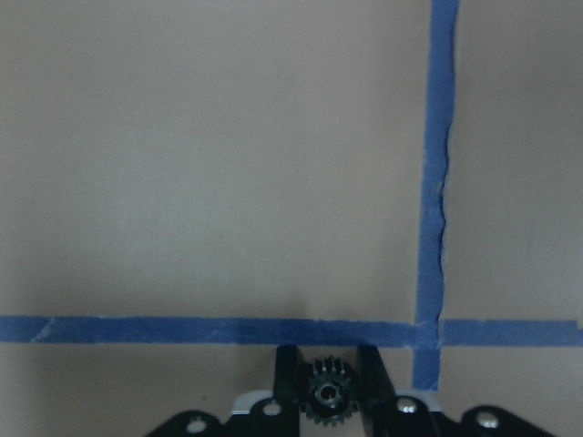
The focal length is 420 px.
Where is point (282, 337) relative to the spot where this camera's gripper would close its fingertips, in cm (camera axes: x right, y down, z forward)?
(-1.7, -1.1, 0.7)

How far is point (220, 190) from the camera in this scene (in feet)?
0.534

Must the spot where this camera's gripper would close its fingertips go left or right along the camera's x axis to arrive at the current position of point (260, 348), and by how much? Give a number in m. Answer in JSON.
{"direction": "left", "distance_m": 0.026}

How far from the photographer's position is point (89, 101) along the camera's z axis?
0.524 feet

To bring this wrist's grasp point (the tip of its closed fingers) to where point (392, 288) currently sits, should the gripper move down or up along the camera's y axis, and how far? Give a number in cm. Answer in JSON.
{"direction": "up", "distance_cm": 3.1}

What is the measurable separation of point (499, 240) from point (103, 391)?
0.168 meters

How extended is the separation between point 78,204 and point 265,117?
7.9cm

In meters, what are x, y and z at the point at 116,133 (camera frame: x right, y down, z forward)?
(-0.068, -0.033, 0.161)

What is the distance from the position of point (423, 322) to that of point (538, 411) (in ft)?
0.202

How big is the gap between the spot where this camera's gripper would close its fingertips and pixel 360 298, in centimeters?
3.1

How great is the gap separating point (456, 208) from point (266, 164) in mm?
76

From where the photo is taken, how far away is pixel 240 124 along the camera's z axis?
161 mm

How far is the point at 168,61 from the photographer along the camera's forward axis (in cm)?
15.8

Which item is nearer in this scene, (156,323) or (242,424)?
(242,424)

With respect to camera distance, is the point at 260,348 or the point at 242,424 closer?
the point at 242,424

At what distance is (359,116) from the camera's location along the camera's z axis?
16.1 cm

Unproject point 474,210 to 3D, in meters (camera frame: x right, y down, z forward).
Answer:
(0.070, -0.004, 0.164)

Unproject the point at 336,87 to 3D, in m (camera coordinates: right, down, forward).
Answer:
(0.016, -0.050, 0.160)

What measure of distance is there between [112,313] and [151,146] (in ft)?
0.222

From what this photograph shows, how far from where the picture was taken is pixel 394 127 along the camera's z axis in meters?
0.161

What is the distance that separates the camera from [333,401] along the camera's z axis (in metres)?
0.123

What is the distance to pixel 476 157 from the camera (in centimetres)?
16.2

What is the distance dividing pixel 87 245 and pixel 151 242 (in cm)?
2.5

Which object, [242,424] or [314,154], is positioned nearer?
[242,424]

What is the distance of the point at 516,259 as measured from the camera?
166mm
